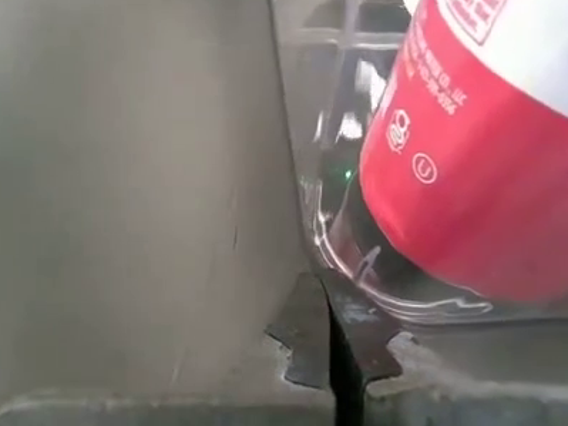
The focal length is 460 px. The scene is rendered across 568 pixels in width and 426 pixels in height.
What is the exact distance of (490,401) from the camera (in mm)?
37

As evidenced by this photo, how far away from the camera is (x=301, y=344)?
70mm

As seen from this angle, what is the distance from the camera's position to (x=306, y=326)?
77mm

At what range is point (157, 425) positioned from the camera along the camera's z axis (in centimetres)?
3.4

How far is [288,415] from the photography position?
1.36 inches

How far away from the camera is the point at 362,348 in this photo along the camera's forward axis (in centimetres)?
7.1

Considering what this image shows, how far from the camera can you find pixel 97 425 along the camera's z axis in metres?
0.03

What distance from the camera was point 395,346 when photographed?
0.237 ft

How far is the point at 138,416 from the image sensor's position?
34mm

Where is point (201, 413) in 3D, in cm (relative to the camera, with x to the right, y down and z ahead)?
(-0.6, 1.5, 3.4)
